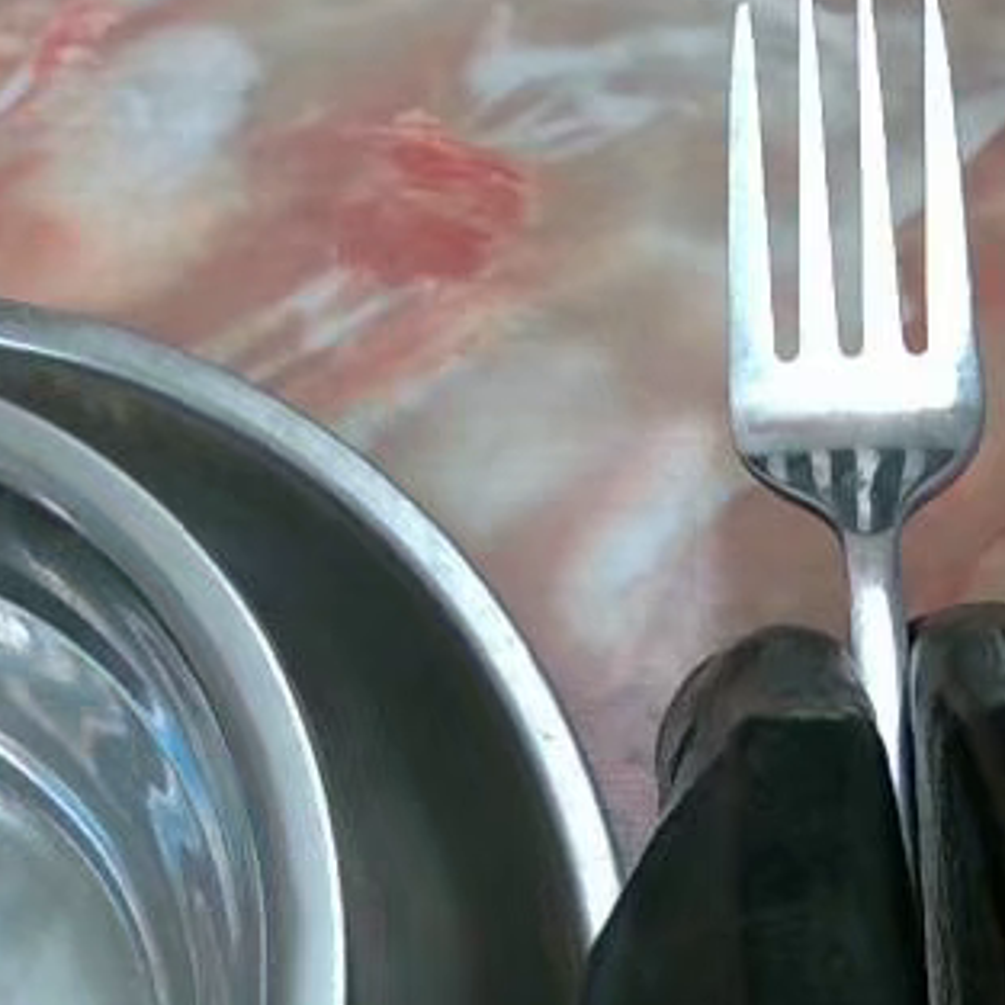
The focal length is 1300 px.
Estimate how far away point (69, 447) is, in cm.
12.8
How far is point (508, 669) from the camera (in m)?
0.143
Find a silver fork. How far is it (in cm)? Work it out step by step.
Pixel: (865, 431)
Opposite edges: (733, 415), (980, 415)
Apparent size = 980 - 733 = 247 px
Physical size ≈ 2.3 cm
Depth = focal length * physical size / apparent size = 1300 * 2.3 / 247 = 12.1 cm
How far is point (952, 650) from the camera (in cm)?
9.1
